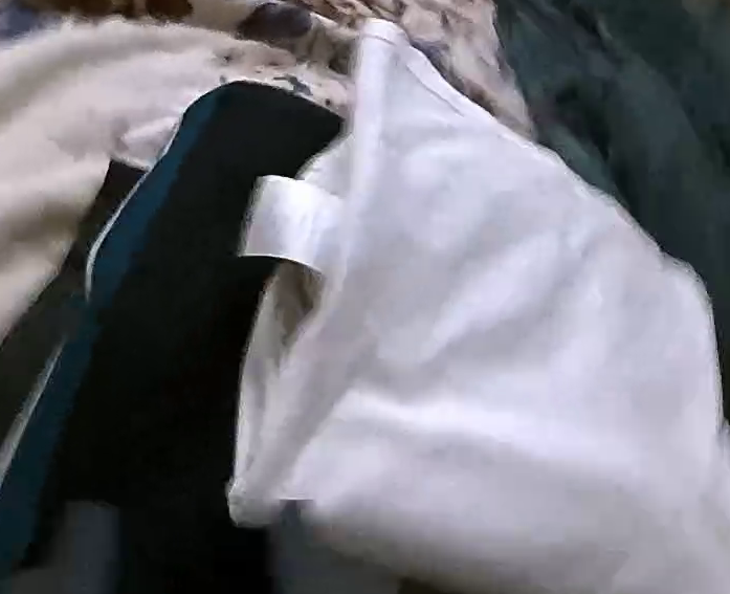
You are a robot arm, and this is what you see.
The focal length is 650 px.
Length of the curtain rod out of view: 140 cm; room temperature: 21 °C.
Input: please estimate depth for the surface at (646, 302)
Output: about 10.8 inches
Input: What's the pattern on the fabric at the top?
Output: It has a mottled, floral-looking print with dark blotches on a pale background.
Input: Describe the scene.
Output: A close, slightly blurry view shows a pile of cloth items. A white piece of fabric with a small white tag or loop lies in front, beside a black item with a dark blue edge and pale trim. Behind them are cream, patterned and dark green fabrics.
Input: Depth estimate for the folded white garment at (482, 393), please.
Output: about 8.1 inches
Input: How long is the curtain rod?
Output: The curtain rod is 140 cm long.
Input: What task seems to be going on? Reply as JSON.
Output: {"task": "handling or sorting laundry"}
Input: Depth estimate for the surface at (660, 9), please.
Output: about 28.9 inches
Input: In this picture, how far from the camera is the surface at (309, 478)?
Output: about 6.7 inches
